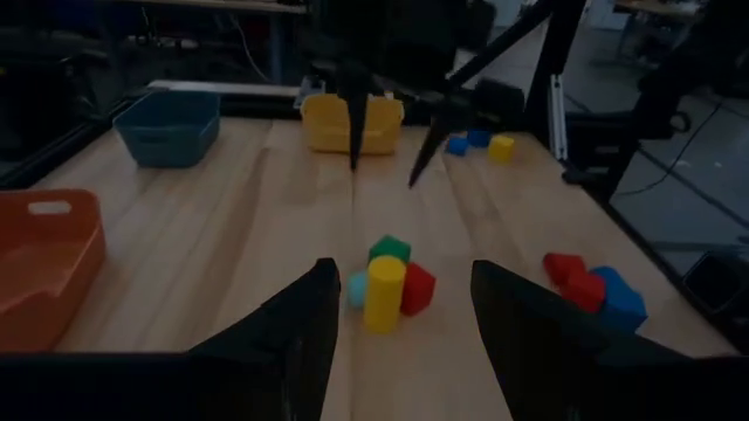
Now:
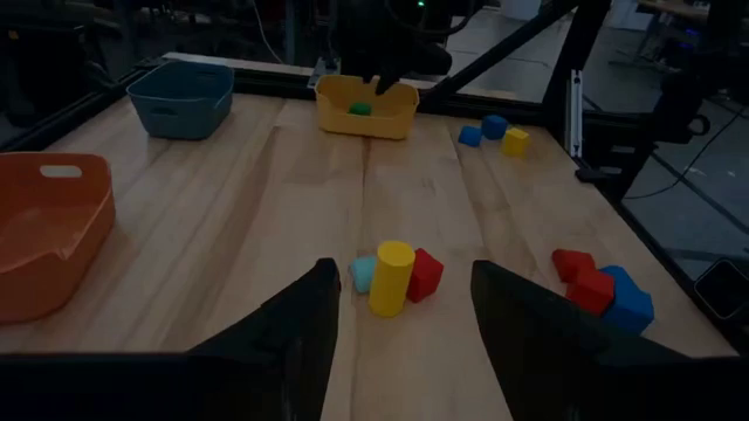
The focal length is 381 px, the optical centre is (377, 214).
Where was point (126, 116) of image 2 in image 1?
[115, 146]
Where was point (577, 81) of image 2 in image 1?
[557, 85]
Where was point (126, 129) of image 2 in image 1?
[115, 160]
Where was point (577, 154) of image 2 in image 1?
[563, 157]
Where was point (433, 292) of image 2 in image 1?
[427, 305]
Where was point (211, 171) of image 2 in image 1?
[201, 197]
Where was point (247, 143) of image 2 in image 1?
[236, 166]
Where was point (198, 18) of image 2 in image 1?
[184, 43]
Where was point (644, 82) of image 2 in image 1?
[626, 80]
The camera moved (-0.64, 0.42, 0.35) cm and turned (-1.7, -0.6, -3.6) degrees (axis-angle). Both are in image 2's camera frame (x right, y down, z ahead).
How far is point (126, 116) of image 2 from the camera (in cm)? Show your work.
Same point in image 1: (115, 146)
Lens distortion: small
Without the rotation = (115, 146) rotated by (1.7, 0.6, 3.6) degrees = (124, 119)
Parallax in y = 119 - 116 = 3 px, too small to triangulate
Estimated depth: about 53.4 cm
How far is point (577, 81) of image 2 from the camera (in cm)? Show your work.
Same point in image 1: (557, 85)
Lens distortion: small
Without the rotation = (557, 85) rotated by (1.7, 0.6, 3.6) degrees = (572, 83)
Parallax in x = 572 - 577 = -5 px, too small to triangulate
Estimated depth: about 63.2 cm
